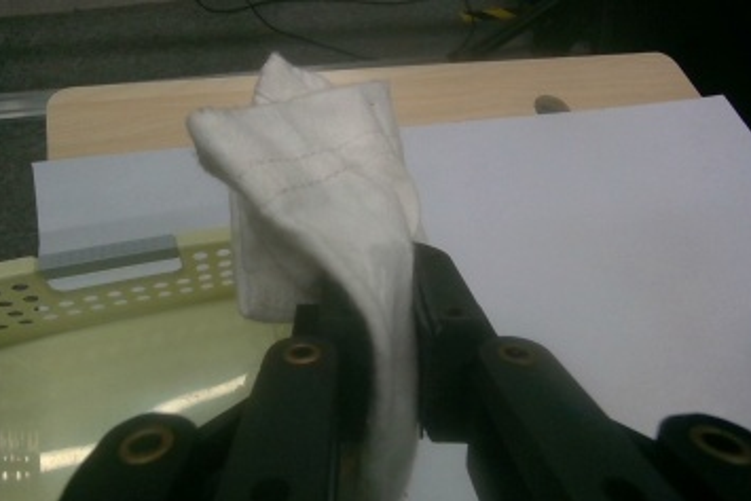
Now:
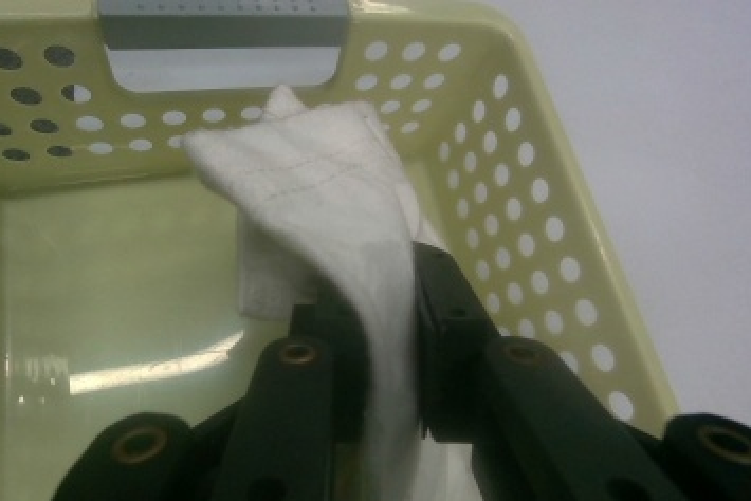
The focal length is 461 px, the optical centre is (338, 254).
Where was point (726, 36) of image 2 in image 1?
[508, 169]
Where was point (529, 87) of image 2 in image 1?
hidden
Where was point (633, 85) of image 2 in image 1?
[429, 216]
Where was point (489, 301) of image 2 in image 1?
hidden
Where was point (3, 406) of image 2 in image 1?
out of view
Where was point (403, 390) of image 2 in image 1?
moved
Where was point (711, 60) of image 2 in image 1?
[494, 189]
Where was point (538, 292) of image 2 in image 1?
hidden
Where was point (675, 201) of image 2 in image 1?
hidden
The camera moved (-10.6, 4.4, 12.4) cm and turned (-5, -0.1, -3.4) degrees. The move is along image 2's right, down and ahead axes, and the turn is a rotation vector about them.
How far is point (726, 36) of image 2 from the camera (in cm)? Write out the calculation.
Match in image 1: (508, 169)
Lens distortion: small
With the camera's turn undone = (508, 169) rotated by (5, 0.1, 3.4) degrees = (518, 137)
Disparity in x = 518 - 726 = -208 px
Pixels from centre = 518 - 338 = 180 px
Depth = (focal length * move right - pixels from centre * move ahead) / disparity = (461 * (-10.6) - 180 * 12.4) / (-208) = (-4886.6 - 2232) / (-208) = -7118.6 / (-208) = 34.2 cm
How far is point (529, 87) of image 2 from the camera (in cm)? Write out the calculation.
Match in image 1: hidden, so can't triangulate
Estimated depth: about 16.4 cm
